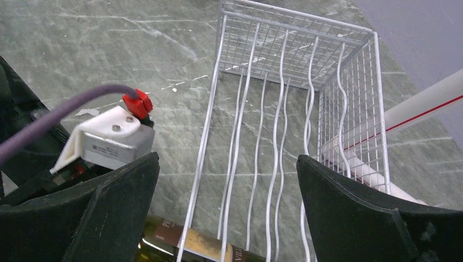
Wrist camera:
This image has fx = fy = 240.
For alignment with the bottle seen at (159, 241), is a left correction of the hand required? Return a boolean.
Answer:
True
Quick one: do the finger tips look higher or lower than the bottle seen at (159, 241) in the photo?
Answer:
Higher
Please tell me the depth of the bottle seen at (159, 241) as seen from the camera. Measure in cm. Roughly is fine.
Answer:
Around 23 cm
